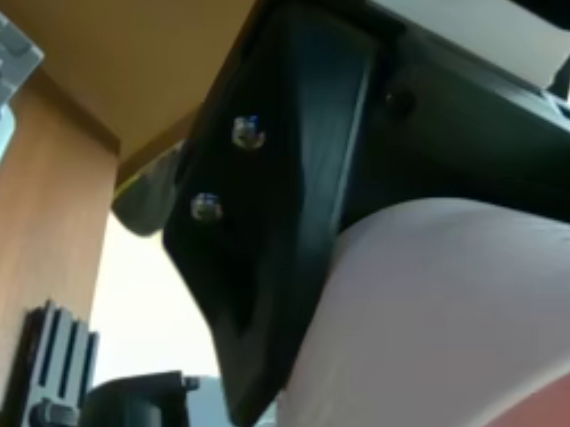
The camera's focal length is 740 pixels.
Could you figure out which of the spot at (144, 67) and the spot at (266, 78) is farther away?
Answer:
the spot at (144, 67)
the depth at the spot at (523, 85)?
Answer:
17.0 centimeters
Estimate how far from the lens the spot at (71, 289) is.
Answer:
69.8 centimeters
distance the spot at (350, 23) and the spot at (387, 26)
Answer:
0.9 centimeters
Find out if the spot at (487, 169) is farther than 7 centimeters from the camera
Write 1 for yes and 0 for no.
Answer:
1
